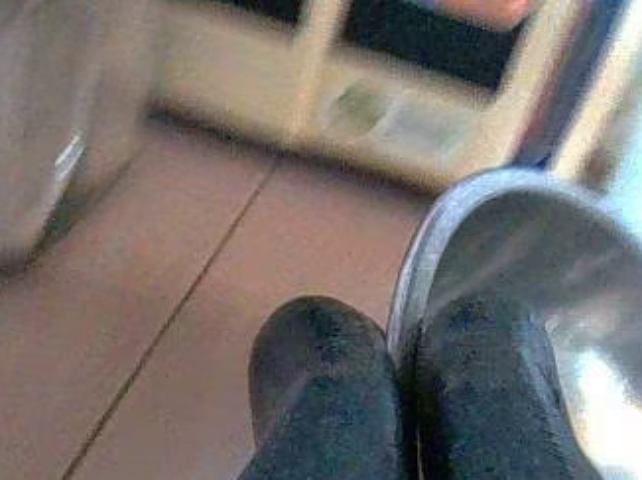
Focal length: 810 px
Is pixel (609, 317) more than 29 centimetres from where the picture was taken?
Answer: no
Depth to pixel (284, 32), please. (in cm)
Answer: 33.2
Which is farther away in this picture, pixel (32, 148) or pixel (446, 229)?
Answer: pixel (32, 148)
